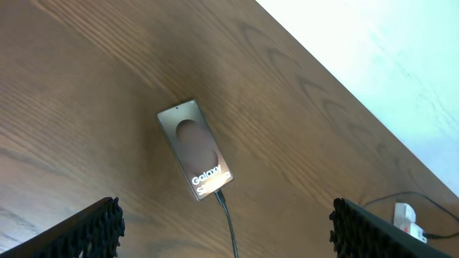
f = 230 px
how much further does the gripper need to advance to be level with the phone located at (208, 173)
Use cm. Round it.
26 centimetres
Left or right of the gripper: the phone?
left
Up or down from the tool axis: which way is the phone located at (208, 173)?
down
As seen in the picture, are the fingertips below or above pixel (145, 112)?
below
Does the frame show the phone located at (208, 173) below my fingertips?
no
